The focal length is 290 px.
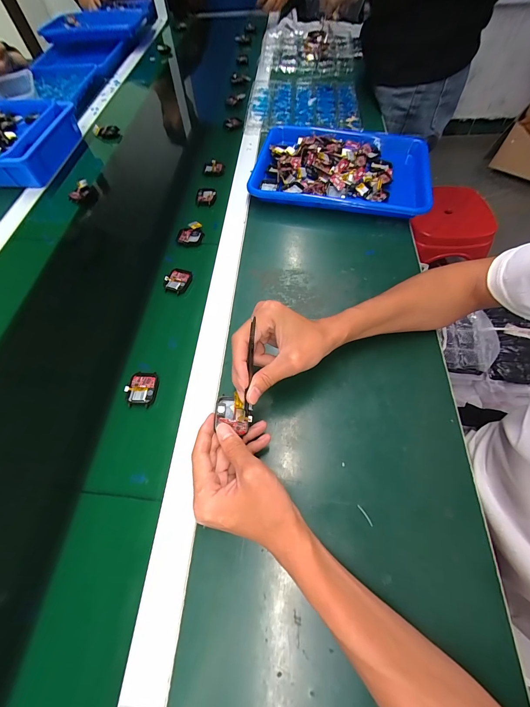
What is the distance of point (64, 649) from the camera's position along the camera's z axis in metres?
0.307

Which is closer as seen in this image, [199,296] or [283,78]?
[199,296]

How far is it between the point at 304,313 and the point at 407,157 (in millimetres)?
465

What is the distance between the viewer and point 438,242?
92.6cm

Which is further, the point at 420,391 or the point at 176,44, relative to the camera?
the point at 176,44

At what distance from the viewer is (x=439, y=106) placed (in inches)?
27.68

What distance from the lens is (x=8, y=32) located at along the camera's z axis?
55.12 inches

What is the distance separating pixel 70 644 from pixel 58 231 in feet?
2.403

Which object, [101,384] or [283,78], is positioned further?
[101,384]

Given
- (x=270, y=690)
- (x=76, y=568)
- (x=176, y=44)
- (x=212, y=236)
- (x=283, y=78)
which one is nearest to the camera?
(x=270, y=690)

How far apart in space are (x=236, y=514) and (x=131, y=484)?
15.2cm

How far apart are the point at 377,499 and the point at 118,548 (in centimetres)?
29.5

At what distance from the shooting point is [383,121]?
727 mm

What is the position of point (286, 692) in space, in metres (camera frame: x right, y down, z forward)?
(0.019, 0.286, 0.246)

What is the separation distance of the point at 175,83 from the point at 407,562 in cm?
181.5

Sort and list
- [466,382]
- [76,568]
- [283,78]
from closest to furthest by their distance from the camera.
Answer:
[76,568]
[466,382]
[283,78]

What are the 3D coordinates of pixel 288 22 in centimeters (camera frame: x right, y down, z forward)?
(8.1, -114.5, 101.0)

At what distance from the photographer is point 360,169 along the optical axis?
0.563 m

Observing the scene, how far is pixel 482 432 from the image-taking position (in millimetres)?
434

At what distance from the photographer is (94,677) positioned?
268 mm

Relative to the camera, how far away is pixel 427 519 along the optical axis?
30.4cm

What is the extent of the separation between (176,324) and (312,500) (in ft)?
0.985

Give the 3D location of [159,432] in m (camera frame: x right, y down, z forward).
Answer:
(-0.132, 0.098, 0.365)
